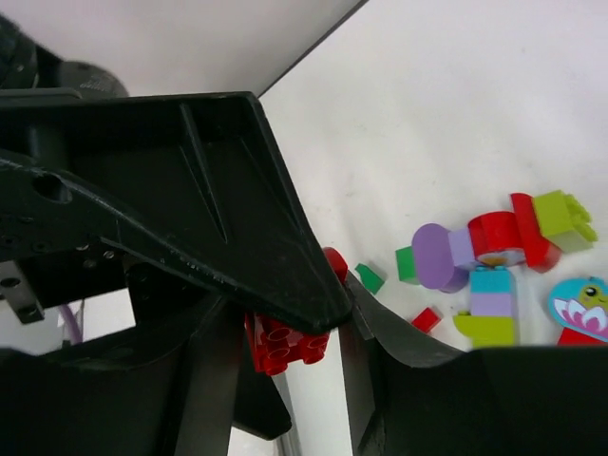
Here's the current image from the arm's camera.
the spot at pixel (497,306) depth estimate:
30.7 centimeters
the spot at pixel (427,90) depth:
44.9 centimeters
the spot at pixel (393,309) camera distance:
39.5 centimeters
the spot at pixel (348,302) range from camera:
10.4 centimeters
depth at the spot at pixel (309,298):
10.0 centimeters
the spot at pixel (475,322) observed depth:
31.4 centimeters
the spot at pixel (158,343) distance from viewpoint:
7.8 centimeters
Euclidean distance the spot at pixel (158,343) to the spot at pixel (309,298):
3.9 centimeters
